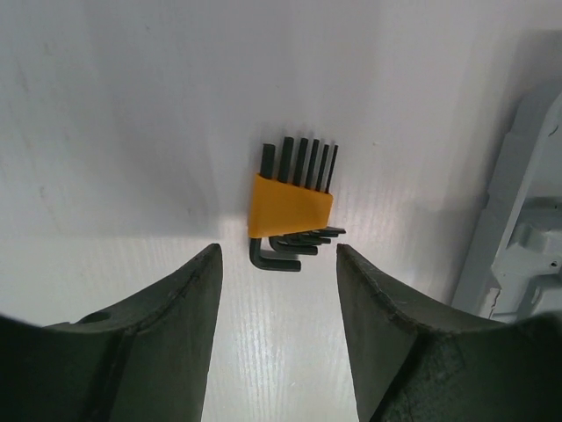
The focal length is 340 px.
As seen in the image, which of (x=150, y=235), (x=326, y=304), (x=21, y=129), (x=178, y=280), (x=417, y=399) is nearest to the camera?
(x=417, y=399)

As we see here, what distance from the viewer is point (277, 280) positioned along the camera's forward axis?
174 millimetres

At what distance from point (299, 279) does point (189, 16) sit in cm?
12.5

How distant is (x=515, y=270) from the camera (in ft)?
0.583

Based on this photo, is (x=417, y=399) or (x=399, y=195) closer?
(x=417, y=399)

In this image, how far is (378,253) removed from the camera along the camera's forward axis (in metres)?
0.175

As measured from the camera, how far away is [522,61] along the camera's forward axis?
0.461ft

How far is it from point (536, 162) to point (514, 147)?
0.012 m

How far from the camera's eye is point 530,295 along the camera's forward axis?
0.598 feet

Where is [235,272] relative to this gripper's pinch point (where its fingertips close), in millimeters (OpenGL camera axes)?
(-21, -12, -20)

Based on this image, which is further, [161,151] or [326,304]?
[326,304]

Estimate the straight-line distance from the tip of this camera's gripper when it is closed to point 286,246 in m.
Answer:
0.013

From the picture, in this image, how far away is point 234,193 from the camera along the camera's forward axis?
0.495 feet

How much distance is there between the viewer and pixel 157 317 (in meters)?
0.075

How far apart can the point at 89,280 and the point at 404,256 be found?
15.6cm

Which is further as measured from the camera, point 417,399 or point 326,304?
point 326,304

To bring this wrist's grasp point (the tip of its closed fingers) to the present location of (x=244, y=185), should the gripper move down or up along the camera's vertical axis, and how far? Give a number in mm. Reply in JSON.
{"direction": "up", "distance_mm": 30}

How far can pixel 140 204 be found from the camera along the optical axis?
14.8 centimetres

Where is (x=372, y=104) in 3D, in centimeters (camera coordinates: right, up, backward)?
(3.7, 4.4, -14.1)

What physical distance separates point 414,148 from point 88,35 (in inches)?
5.31

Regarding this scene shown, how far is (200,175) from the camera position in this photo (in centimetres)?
14.5

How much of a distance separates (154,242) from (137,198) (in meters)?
0.023

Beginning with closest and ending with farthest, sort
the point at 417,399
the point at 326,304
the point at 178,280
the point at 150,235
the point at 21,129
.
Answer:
the point at 417,399 → the point at 178,280 → the point at 21,129 → the point at 150,235 → the point at 326,304

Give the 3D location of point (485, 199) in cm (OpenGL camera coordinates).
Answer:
(10.0, 0.6, -16.8)

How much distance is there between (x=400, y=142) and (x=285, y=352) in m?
0.132

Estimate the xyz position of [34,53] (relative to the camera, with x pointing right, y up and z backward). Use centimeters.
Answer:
(-8.7, 5.6, -11.9)

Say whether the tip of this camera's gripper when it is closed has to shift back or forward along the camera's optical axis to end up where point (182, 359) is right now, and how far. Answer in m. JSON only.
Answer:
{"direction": "back", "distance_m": 0.058}
